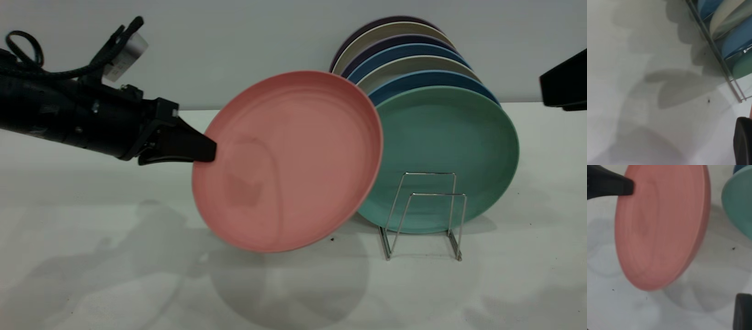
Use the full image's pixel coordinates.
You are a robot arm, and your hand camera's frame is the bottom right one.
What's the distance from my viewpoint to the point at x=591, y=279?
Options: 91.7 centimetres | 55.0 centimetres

55.0 centimetres

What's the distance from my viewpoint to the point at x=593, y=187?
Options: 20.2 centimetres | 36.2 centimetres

36.2 centimetres

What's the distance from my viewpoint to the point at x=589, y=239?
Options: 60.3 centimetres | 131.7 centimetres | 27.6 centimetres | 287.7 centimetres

60.3 centimetres

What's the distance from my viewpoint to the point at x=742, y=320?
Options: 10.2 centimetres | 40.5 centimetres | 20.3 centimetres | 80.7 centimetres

10.2 centimetres

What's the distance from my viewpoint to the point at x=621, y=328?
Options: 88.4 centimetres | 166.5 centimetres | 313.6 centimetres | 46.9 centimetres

46.9 centimetres

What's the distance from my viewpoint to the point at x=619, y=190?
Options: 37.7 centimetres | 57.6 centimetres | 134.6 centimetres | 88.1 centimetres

37.7 centimetres

